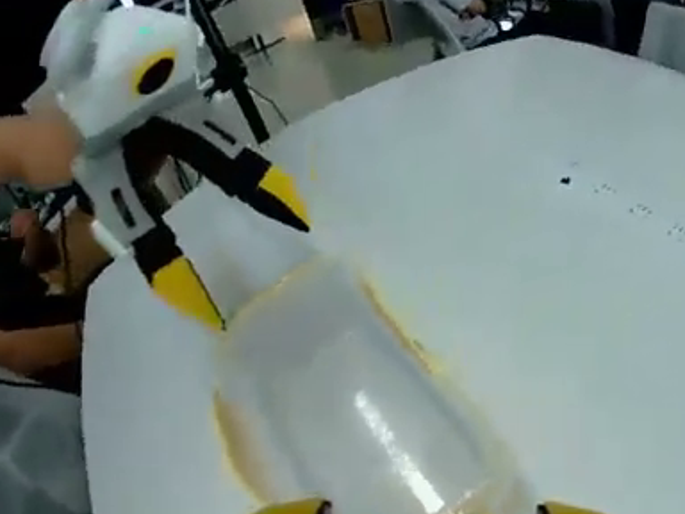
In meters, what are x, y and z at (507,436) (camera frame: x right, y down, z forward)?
(0.094, 0.104, 0.184)

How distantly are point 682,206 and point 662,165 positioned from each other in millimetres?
78

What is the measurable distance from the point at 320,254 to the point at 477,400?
0.681ft

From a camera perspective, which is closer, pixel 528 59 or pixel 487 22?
pixel 528 59

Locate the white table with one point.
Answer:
(655, 366)

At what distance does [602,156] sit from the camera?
0.334m

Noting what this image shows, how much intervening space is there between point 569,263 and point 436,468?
0.185 m

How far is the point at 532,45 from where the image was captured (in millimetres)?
715

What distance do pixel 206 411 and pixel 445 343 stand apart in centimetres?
20.5

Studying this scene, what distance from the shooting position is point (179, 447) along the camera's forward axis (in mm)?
269

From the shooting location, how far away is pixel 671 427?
13.9 centimetres

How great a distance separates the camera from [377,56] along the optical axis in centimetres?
360.1

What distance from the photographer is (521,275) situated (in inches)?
10.28

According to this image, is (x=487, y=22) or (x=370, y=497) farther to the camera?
(x=487, y=22)

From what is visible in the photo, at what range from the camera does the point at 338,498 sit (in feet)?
0.641

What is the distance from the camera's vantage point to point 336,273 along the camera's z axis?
1.100 feet

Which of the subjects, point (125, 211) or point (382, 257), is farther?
point (382, 257)

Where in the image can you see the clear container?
[343, 427]

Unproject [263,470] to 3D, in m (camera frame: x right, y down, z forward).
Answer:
(-0.062, 0.143, 0.227)
